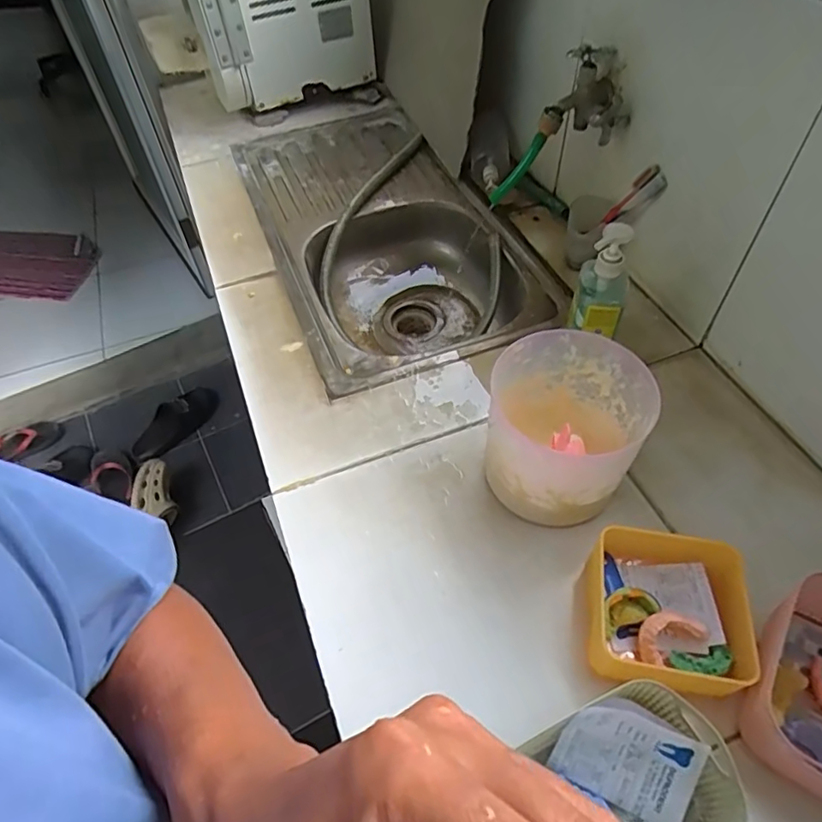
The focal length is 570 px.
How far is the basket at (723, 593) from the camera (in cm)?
54.6
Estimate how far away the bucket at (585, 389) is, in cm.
62.5
